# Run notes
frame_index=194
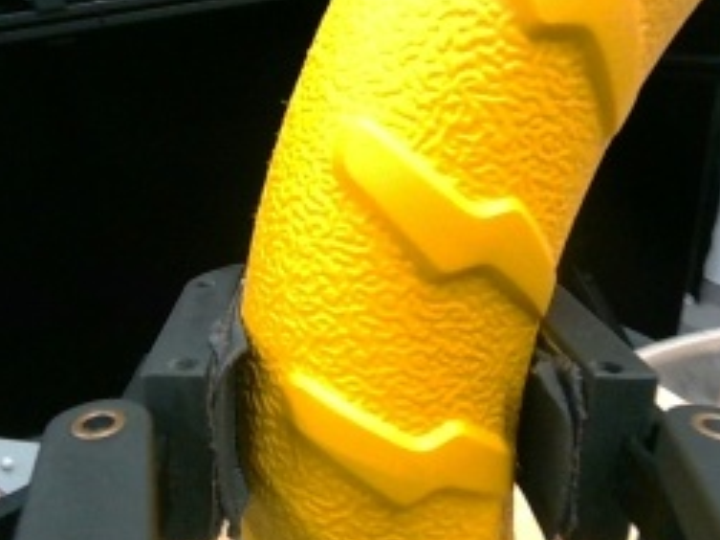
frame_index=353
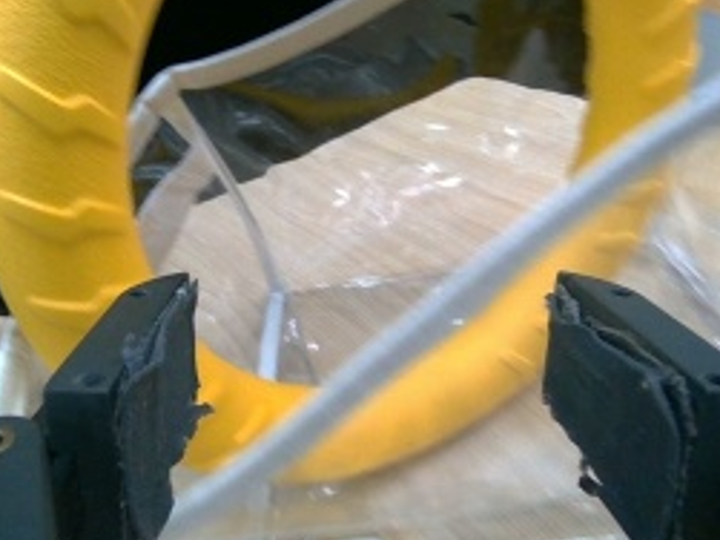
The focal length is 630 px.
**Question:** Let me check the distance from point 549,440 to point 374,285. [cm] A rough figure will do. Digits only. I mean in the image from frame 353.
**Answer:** 15

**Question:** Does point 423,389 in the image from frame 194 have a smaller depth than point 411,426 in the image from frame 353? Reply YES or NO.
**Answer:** YES

